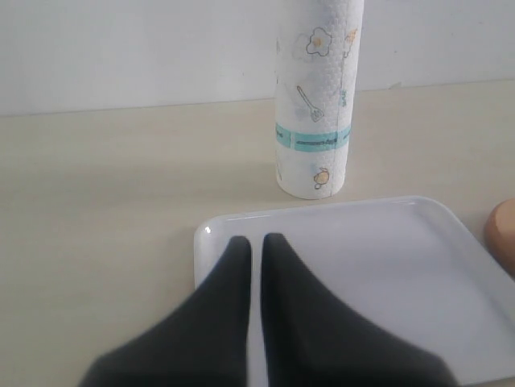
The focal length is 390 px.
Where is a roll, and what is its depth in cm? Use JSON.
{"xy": [315, 97], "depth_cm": 37.9}
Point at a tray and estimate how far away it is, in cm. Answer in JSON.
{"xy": [386, 267], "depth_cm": 35.7}
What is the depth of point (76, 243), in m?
0.39
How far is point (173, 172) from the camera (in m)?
0.49
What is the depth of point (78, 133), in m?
0.59
